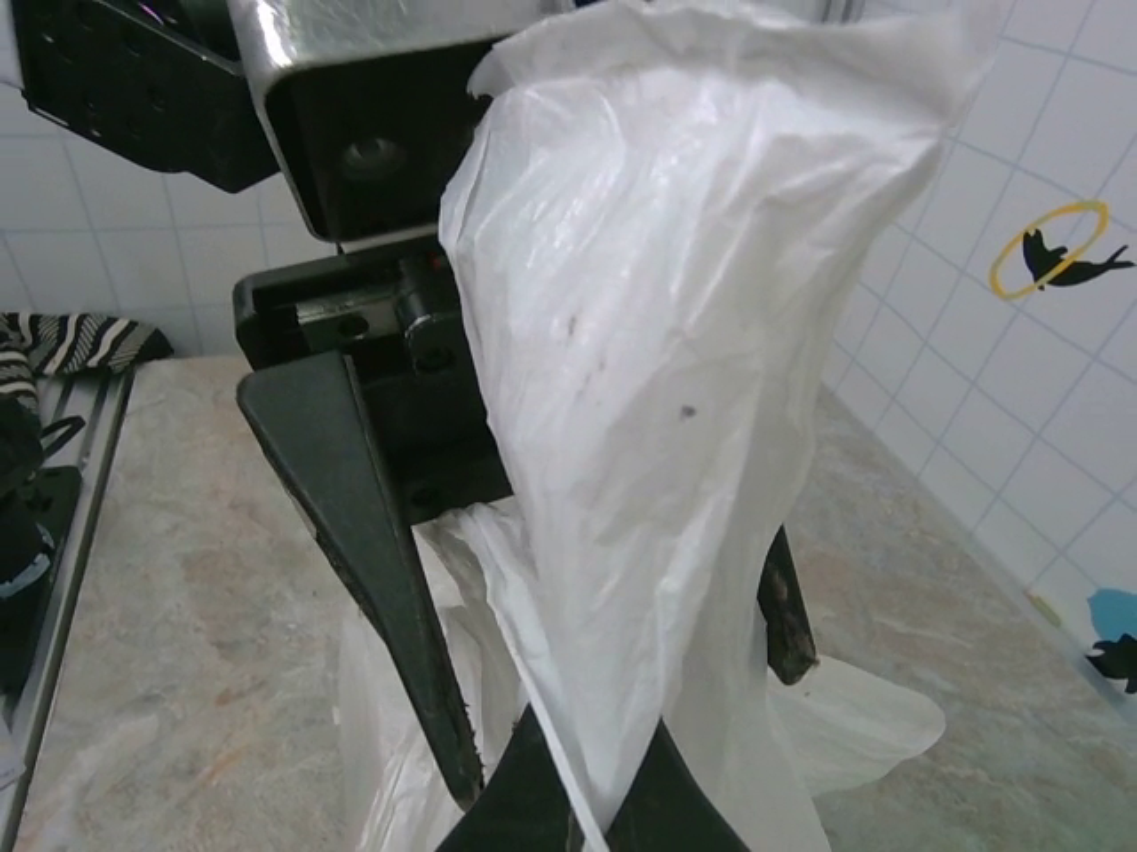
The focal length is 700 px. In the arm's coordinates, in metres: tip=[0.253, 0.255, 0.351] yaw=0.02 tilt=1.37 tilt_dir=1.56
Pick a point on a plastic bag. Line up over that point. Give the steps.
Plastic bag: at (681, 178)
Spot straight below the gripper: (590, 680)
Gap right in the image ≈ 0.006 m
Gap up in the image ≈ 0.046 m
Image right, in the arm's axes = (cos(yaw), sin(yaw)) = (cos(0.02), sin(0.02)) = (1.000, 0.020)
Image up, in the arm's axes = (-sin(yaw), cos(yaw)) = (-0.020, 1.000)
Move = gap right × image right + gap up × image up = 0.006 × (1.000, 0.020) + 0.046 × (-0.020, 1.000) = (0.005, 0.046) m
Target = tip + move = (0.253, 0.255) + (0.005, 0.046) = (0.258, 0.301) m
Distance to move = √(0.005² + 0.046²) = 0.046 m
Lined up before moving (within 0.02 m)? 0.046 ≥ 0.02, so no
